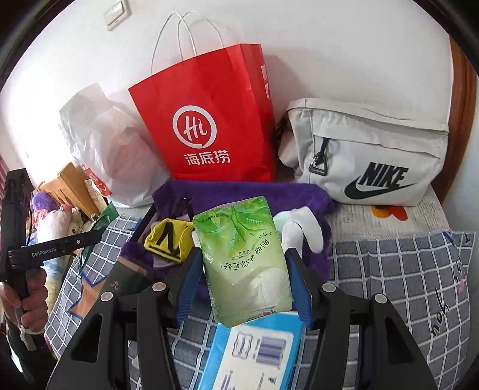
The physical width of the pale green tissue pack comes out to 5 centimeters.
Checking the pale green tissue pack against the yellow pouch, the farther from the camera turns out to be the yellow pouch.
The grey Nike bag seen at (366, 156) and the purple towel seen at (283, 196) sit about 16 centimeters from each other.
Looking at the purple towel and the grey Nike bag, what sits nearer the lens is the grey Nike bag.
